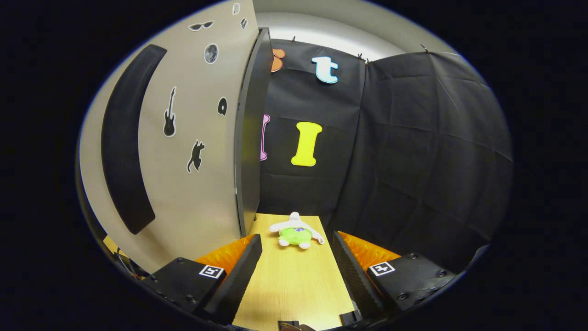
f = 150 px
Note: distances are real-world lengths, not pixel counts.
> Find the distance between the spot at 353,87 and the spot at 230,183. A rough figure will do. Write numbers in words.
ninety-nine centimetres
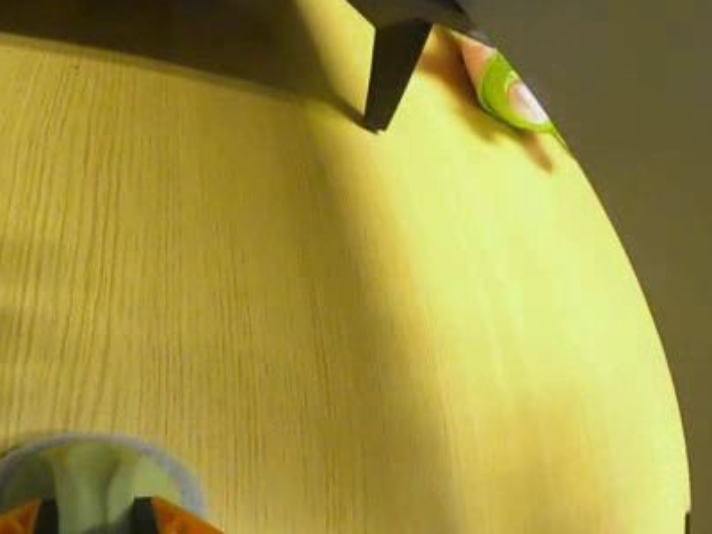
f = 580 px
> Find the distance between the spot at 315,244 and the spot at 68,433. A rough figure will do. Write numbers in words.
seventeen centimetres
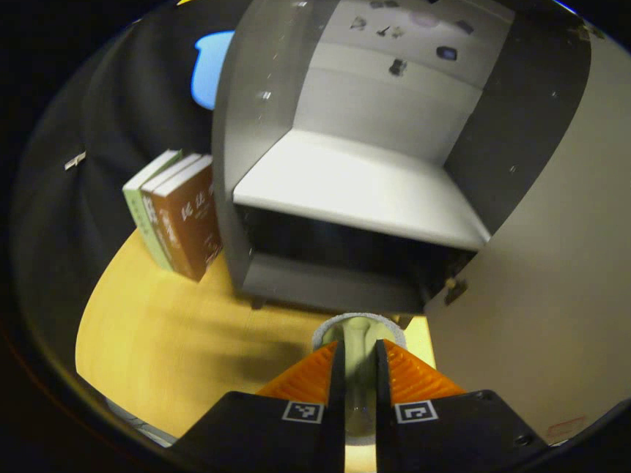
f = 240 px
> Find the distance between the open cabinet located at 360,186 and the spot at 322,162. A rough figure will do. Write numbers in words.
eight centimetres
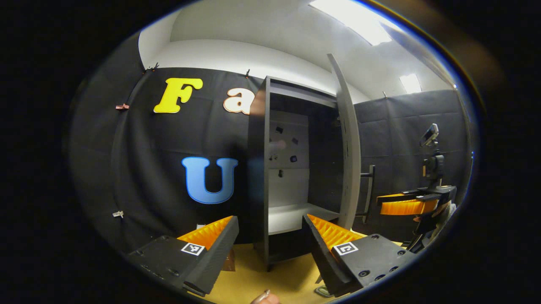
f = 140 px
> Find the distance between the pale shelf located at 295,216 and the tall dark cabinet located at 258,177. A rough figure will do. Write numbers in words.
twenty-eight centimetres
